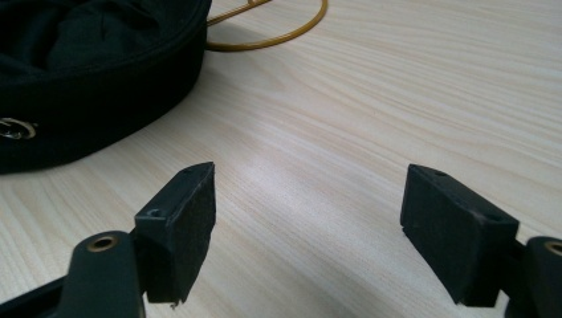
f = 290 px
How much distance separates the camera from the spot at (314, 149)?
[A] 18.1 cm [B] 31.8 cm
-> [A] 18.1 cm
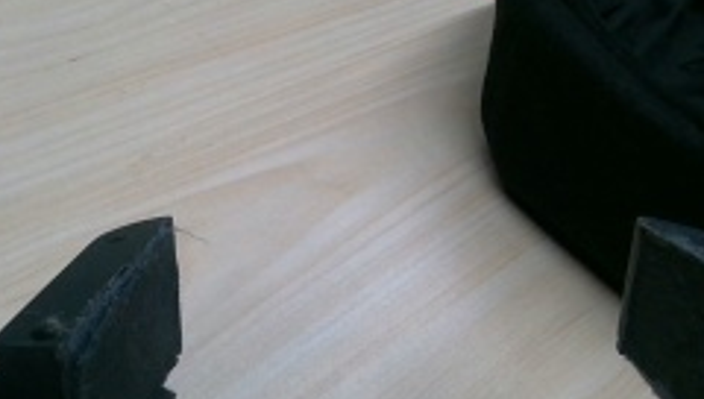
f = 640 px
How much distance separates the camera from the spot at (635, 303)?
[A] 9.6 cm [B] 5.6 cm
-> [A] 9.6 cm
